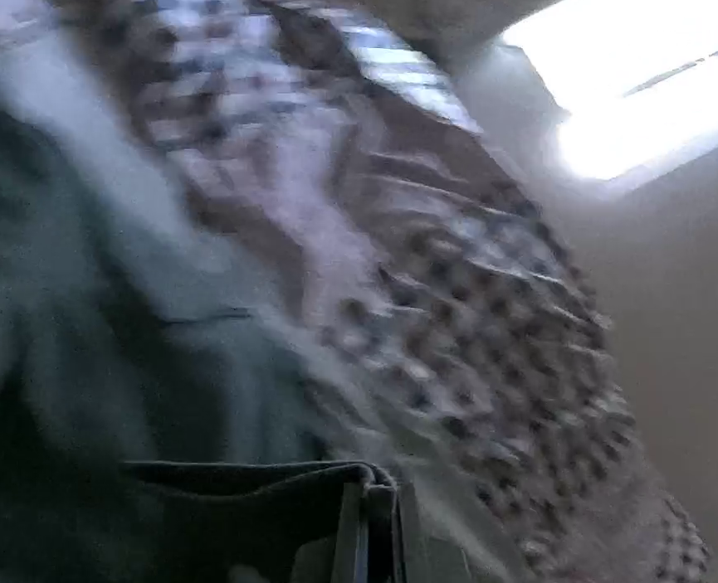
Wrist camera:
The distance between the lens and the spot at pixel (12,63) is 0.31 meters.
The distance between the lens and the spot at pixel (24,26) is 0.36 meters.
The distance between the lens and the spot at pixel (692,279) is 1.08 meters.
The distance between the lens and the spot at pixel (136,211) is 0.38 meters.
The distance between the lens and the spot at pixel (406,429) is 0.55 meters.
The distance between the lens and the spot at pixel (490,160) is 0.78 meters.
